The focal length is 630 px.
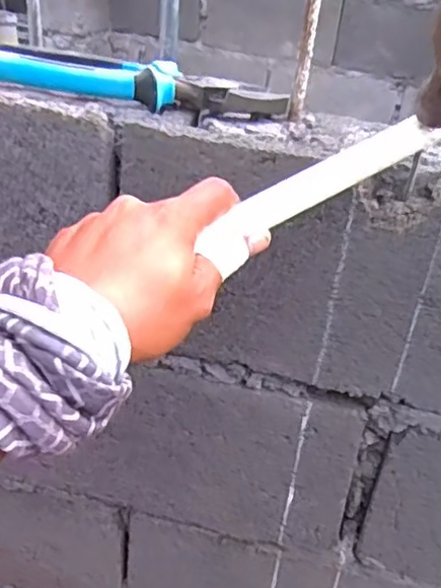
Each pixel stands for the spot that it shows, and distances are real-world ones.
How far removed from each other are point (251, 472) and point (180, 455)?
0.07 meters

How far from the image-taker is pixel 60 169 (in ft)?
1.62

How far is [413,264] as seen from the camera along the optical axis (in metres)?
0.45

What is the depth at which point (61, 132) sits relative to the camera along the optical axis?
481 millimetres

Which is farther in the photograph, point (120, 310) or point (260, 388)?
point (260, 388)

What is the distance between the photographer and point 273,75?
210.3cm

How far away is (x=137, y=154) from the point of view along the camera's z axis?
1.552 ft

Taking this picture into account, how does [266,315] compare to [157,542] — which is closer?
[266,315]

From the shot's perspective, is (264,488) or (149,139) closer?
(149,139)

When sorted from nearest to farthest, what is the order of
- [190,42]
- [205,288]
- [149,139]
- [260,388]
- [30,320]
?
[30,320] → [205,288] → [149,139] → [260,388] → [190,42]

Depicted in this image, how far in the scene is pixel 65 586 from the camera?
2.433 ft

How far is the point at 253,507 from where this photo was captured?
59.8cm

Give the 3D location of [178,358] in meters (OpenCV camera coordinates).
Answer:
(-0.036, 0.057, 0.548)

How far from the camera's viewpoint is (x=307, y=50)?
481mm

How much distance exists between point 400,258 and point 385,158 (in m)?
0.08

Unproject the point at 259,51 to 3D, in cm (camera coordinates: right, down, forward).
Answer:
(12.6, -76.0, 208.7)

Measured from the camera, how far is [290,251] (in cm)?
47.4

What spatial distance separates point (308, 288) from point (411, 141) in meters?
0.13

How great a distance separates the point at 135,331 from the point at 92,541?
1.552 feet

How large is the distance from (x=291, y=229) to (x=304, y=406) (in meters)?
0.16

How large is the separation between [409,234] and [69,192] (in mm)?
256

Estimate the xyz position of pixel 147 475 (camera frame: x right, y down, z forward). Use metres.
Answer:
(-0.073, 0.184, 0.621)

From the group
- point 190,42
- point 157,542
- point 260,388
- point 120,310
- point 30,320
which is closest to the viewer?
point 30,320
